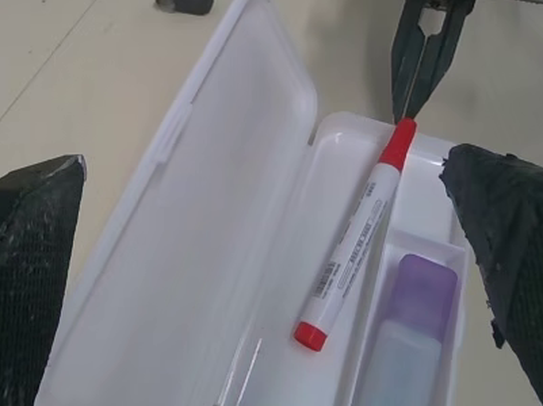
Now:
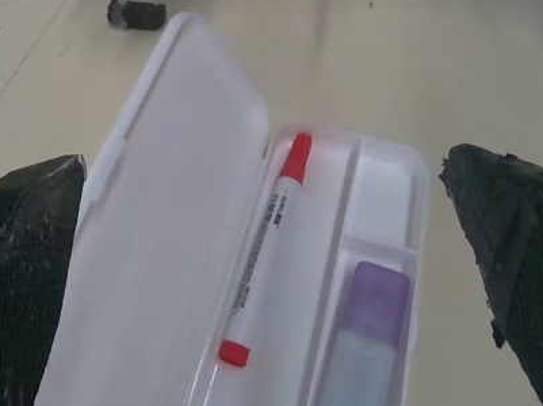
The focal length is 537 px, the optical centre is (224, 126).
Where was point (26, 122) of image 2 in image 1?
[69, 93]
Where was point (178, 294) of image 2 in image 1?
[223, 271]
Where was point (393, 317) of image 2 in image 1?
[440, 312]
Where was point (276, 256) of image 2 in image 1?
[320, 244]
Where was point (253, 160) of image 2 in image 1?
[300, 147]
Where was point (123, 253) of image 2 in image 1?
[180, 222]
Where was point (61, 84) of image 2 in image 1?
[106, 59]
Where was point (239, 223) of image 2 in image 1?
[283, 208]
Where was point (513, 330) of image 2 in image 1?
on the gripper
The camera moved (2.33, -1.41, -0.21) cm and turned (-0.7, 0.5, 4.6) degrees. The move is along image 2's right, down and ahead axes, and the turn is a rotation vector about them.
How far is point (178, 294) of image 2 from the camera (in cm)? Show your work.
In image 1: (223, 271)
Lens distortion: small
Corrected for the turn = (223, 271) rotated by (0.7, -0.5, -4.6) degrees = (230, 264)
Parallax in x = 230 - 178 = 52 px
Pixels from centre = 230 - 224 = 6 px
Depth = (focal length * move right - pixels from centre * move ahead) / parallax = (537 * 2.33 - 6 * (-0.21)) / 52 = (1251.21 - (-1.26)) / 52 = 1252.47 / 52 = 24.1 cm
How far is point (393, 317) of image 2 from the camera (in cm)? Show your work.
In image 1: (440, 312)
Lens distortion: small
Corrected for the turn = (440, 312) rotated by (0.7, -0.5, -4.6) degrees = (448, 286)
Parallax in x = 448 - 393 = 55 px
Pixels from centre = 448 - 224 = 224 px
Depth = (focal length * move right - pixels from centre * move ahead) / parallax = (537 * 2.33 - 224 * (-0.21)) / 55 = (1251.21 - (-47.04)) / 55 = 1298.25 / 55 = 23.6 cm
